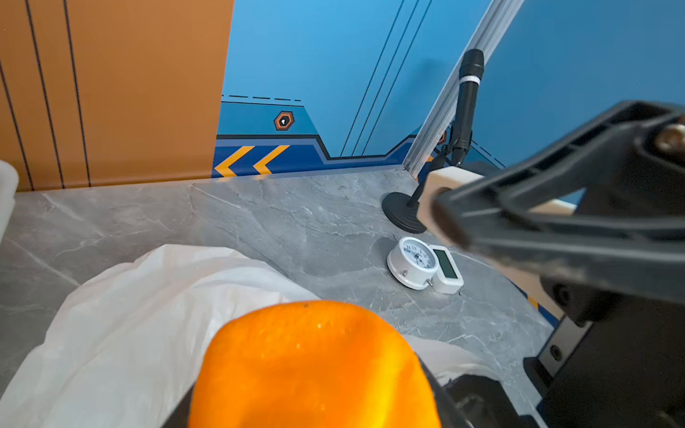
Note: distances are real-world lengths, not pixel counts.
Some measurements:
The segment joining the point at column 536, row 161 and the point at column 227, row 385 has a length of 87 millimeters.
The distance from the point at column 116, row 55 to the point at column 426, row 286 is 599 millimeters.
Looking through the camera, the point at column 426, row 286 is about 600 millimeters away.
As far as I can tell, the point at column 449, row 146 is 620 millimeters from the camera.
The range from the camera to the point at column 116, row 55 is 399 millimeters.
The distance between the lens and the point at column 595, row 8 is 612 millimeters.
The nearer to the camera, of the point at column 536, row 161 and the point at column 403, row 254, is the point at column 536, row 161.
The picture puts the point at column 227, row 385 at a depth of 68 millimeters.
